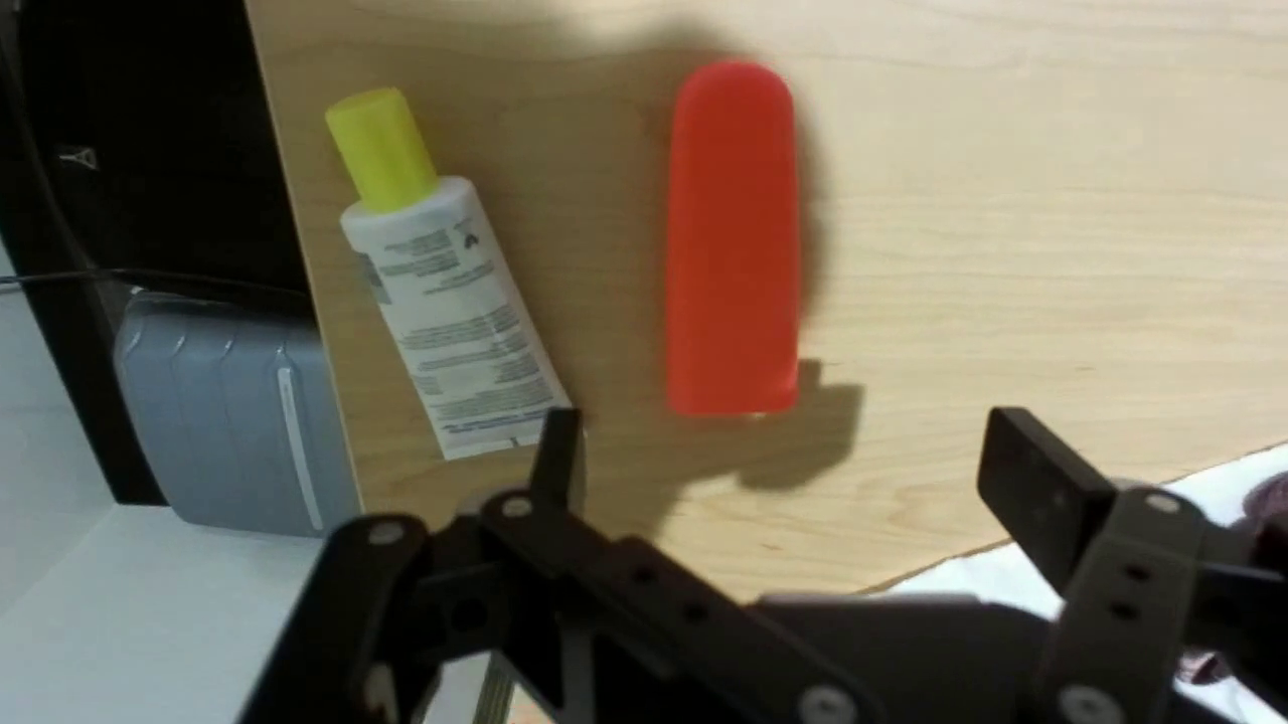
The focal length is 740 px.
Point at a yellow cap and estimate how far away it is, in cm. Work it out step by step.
Pixel: (385, 151)
Opposite edges: (358, 94), (407, 205)
Span in the image = sqrt((407 - 358)^2 + (205 - 94)^2) = 121 px
Actual span ≈ 3.1 cm
Depth = focal length * actual span / span in the image = 740 * 3.1 / 121 = 19.0 cm
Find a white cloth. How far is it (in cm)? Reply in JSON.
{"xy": [971, 577], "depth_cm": 29.1}
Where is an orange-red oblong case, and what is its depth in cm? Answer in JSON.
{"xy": [735, 241], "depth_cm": 20.2}
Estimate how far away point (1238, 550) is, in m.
0.11
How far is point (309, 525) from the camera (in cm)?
102.4
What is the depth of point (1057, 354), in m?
0.24
